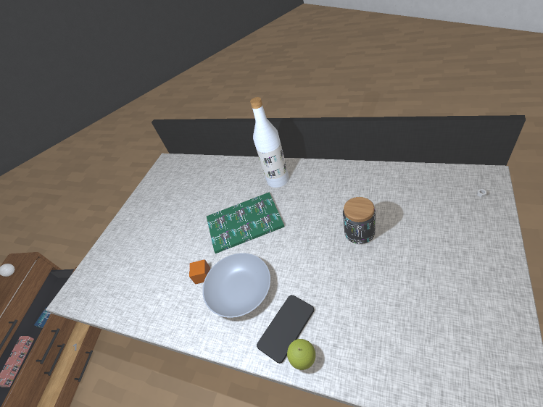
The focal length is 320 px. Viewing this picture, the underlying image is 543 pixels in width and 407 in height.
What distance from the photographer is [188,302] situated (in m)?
0.851

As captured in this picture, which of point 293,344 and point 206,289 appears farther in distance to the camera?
point 206,289

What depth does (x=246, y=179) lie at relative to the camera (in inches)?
44.32

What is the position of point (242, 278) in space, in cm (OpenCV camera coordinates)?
(-7.8, 20.0, 85.9)

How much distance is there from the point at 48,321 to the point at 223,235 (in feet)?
3.321

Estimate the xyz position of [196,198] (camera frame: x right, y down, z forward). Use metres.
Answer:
(-0.262, -0.019, 1.117)

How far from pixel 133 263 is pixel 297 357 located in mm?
594

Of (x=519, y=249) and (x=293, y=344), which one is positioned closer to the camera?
(x=293, y=344)

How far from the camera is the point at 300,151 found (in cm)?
117.6

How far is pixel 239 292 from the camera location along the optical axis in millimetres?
834

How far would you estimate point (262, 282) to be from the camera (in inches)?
32.61

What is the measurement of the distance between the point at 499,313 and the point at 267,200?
0.642 meters

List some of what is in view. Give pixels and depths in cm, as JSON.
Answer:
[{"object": "jar", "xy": [359, 220], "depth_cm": 78.3}, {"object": "bottle", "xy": [268, 147], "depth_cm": 94.3}, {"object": "book", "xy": [243, 222], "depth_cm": 97.9}, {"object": "bowl", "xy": [236, 285], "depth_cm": 84.8}]

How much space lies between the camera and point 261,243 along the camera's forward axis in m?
0.927

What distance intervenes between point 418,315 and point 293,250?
0.337 meters

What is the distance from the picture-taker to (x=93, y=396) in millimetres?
1518

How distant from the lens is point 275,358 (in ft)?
2.305

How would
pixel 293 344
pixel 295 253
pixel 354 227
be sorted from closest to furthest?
pixel 293 344 → pixel 354 227 → pixel 295 253
